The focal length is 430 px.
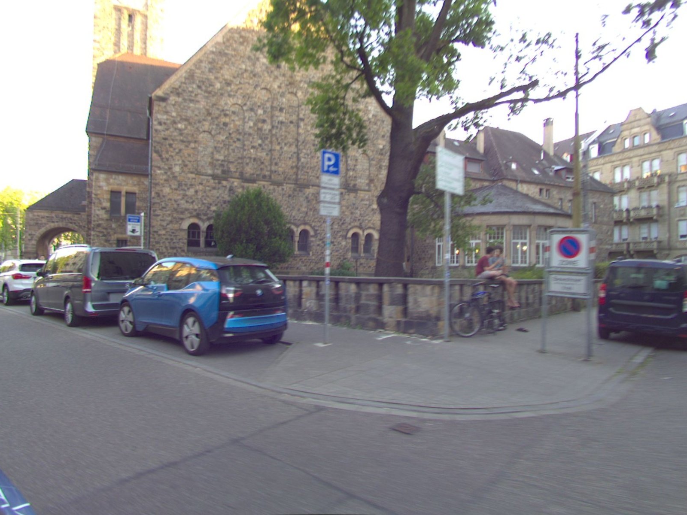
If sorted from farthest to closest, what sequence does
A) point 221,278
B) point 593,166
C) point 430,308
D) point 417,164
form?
point 593,166
point 417,164
point 430,308
point 221,278

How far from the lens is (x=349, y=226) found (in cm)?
2876

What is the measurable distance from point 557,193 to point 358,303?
117 feet

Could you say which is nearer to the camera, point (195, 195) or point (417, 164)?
point (417, 164)

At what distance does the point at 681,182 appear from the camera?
48.2m

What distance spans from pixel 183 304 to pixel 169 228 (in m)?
18.7

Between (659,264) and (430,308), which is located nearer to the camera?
(430,308)

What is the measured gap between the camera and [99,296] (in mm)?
9225

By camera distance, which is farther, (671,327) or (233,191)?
(233,191)

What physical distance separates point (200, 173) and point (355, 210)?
10.2 m

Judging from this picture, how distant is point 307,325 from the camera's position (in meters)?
9.78

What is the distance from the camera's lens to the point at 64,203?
43.6 m

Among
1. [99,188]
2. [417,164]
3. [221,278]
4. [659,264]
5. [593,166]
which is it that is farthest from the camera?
[593,166]

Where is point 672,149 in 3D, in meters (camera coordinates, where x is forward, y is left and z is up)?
(48.97, -36.32, 11.66)

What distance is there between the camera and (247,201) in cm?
2380

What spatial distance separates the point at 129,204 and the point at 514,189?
2585 cm

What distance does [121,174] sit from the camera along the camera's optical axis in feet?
81.6

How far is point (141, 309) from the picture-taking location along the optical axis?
310 inches

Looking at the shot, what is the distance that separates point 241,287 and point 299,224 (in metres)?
20.7

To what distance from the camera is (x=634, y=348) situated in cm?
849

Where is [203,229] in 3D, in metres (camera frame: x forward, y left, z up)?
(24.66, 8.18, 1.57)

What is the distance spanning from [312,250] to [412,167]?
15810 mm

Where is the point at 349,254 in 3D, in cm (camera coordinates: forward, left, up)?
(2871, -36, 20)
